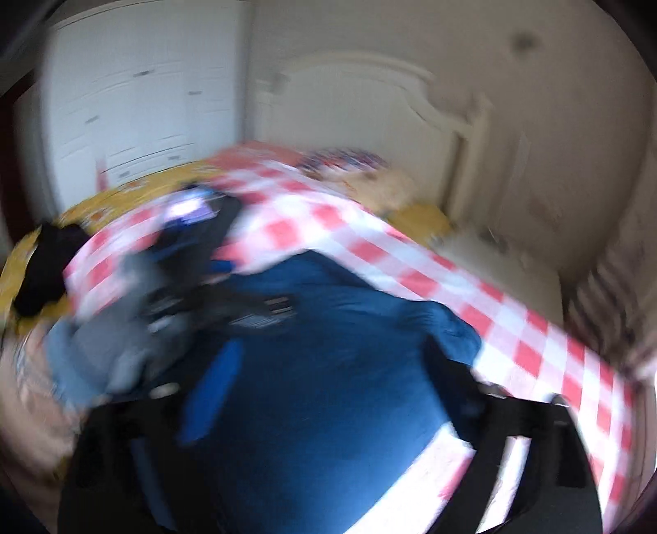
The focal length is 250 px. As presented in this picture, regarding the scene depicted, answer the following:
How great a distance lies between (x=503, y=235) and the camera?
90.8 centimetres

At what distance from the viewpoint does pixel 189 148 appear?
1.717m

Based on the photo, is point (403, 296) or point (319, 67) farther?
point (319, 67)

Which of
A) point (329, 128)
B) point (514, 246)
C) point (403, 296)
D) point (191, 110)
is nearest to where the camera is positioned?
point (403, 296)

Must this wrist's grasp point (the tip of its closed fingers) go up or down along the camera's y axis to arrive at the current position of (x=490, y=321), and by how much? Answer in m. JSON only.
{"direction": "down", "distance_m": 0.043}

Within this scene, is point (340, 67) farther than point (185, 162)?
No

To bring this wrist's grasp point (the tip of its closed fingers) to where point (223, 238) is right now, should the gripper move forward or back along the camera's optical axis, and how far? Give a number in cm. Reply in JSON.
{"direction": "forward", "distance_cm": 3.6}

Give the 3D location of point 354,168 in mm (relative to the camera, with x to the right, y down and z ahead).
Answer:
(96, -409, 934)

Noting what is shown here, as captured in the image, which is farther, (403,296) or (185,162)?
(185,162)

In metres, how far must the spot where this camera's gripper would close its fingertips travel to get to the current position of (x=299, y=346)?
0.072

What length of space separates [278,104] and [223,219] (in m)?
1.674

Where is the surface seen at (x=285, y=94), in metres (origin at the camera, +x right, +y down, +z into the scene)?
(-0.291, -1.154, 1.324)

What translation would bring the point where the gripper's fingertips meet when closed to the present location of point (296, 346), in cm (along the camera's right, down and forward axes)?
(-2.8, 2.2, 6.5)

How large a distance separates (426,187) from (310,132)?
0.781 m

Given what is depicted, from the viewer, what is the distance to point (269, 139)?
5.296 ft

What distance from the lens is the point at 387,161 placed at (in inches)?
44.13

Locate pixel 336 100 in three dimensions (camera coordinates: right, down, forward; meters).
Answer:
(0.030, -0.927, 1.132)

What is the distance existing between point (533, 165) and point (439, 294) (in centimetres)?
83.6

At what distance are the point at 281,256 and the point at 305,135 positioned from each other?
1270mm

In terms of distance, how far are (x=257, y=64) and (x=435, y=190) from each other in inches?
63.13

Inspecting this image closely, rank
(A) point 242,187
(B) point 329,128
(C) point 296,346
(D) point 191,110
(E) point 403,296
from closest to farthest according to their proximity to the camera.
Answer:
(C) point 296,346 < (E) point 403,296 < (A) point 242,187 < (B) point 329,128 < (D) point 191,110

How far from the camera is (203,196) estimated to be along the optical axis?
18.2 cm

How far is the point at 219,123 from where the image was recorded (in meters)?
1.754

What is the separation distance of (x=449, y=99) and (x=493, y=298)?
0.909 meters

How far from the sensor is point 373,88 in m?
0.970

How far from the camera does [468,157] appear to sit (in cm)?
84.6

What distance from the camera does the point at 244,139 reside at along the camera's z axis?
71.70 inches
